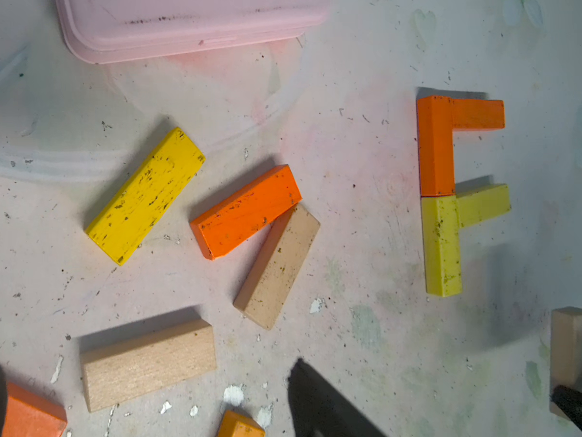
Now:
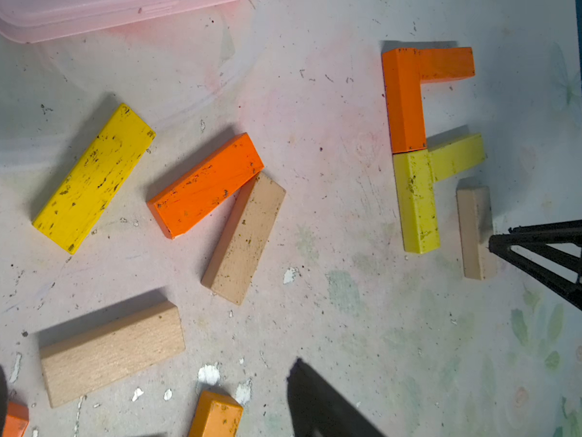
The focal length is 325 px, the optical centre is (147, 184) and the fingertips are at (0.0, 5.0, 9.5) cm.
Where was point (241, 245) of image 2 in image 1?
[275, 272]
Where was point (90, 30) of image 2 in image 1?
[153, 56]
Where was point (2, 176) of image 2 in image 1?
[61, 185]
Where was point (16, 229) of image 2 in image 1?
[69, 237]
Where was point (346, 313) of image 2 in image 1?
[366, 348]
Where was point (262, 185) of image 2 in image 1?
[299, 216]
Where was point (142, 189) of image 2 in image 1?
[186, 209]
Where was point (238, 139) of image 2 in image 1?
[280, 170]
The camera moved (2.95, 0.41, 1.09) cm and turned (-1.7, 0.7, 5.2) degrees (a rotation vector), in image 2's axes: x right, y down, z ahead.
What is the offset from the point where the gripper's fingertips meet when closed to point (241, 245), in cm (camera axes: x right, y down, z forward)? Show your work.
Same point in image 1: (275, 272)
Lens distortion: small
Without the rotation = (275, 272) rotated by (1.7, -0.7, -5.2) degrees = (276, 250)
Parallax in x = 276 − 241 = 35 px
Pixels from centre = 276 − 147 = 129 px
Depth = (focal length × move right − pixels from centre × move ahead) ÷ parallax = (325 × 2.95 − 129 × 1.09) ÷ 35 = (958.75 − 140.61) ÷ 35 = 818.14 ÷ 35 = 23.4 cm
Right of the camera ≈ 6.8 cm
Down from the camera ≈ 4.1 cm
From the fingertips = (right, down, depth) − fingertips = (6.8, 4.1, 23.4) − (0.0, 5.0, 9.5) = (6.8, -0.9, 13.9) cm
Between the fingers? no
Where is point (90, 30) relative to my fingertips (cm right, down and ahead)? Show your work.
Same point in image 1: (153, 56)
Lens distortion: small
Without the rotation = (153, 56) rotated by (1.7, -0.7, -5.2) degrees = (137, 45)
Parallax in x = 137 − 90 = 47 px
Pixels from centre = 137 − 147 = -10 px
Depth = (focal length × move right − pixels from centre × move ahead) ÷ parallax = (325 × 2.95 − (-10) × 1.09) ÷ 47 = (958.75 − (-10.9)) ÷ 47 = 969.65 ÷ 47 = 20.6 cm
Right of the camera ≈ -3.6 cm
Down from the camera ≈ -9.1 cm
From the fingertips = (right, down, depth) − fingertips = (-3.6, -9.1, 20.6) − (0.0, 5.0, 9.5) = (-3.6, -14.1, 11.1) cm
Between the fingers? no
